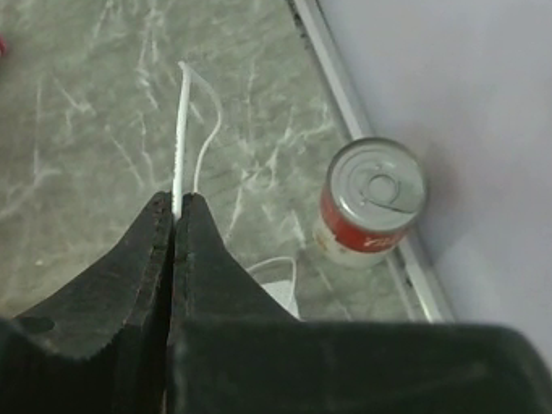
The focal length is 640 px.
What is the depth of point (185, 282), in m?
0.09
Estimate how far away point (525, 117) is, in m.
0.34
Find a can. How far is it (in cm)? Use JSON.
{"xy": [376, 190], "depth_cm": 41.7}
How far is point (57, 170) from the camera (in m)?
0.54
